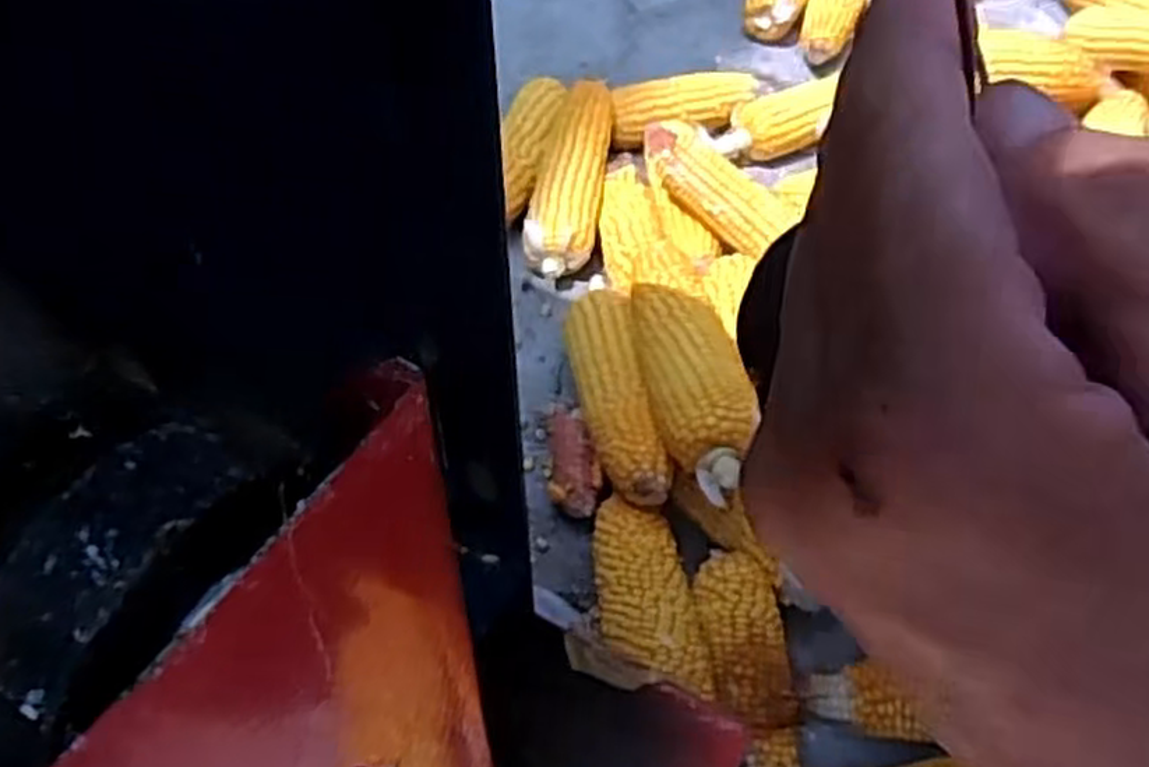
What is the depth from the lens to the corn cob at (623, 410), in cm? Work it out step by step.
Opposite edges: (587, 291), (646, 507)
Physical size parallel to the image plane: about 15.4 cm
Size in pixels = sqrt((646 - 587)^2 + (507 - 291)^2) = 224 px
Focal length: about 1010 px
Depth = focal length * physical size / size in pixels = 1010 * 15.4 / 224 = 69.4 cm
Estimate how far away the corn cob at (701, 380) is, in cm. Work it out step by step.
Opposite edges: (641, 278), (722, 507)
Physical size parallel to the image plane: about 15.7 cm
Size in pixels = sqrt((722 - 641)^2 + (507 - 278)^2) = 243 px
Depth = focal length * physical size / size in pixels = 1010 * 15.7 / 243 = 65.3 cm
